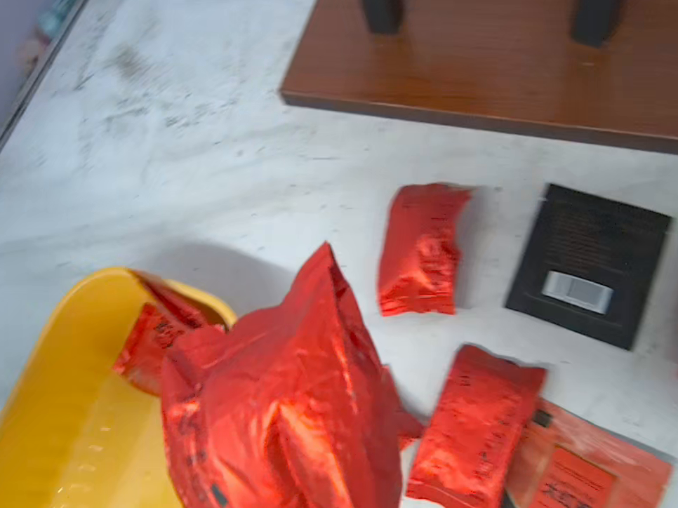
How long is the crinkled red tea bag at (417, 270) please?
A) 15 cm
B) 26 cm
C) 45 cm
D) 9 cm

D)

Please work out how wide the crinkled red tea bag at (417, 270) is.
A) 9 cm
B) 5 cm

B)

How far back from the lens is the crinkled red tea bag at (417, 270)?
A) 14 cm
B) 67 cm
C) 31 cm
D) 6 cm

C)

